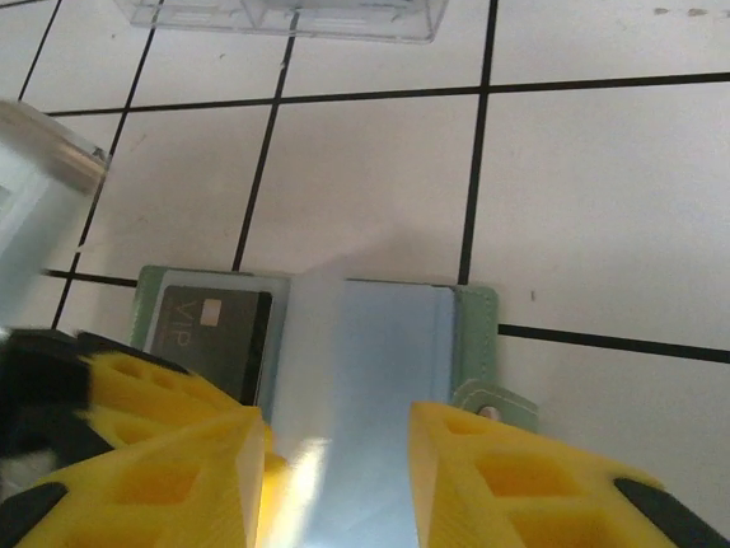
Determine the axial distance between the fingertips and the grey credit card. Round it.
Answer:
Around 10 centimetres.
Does the extended centerline of the gripper come within 3.6 centimetres of the grey credit card?
Answer:
Nope.
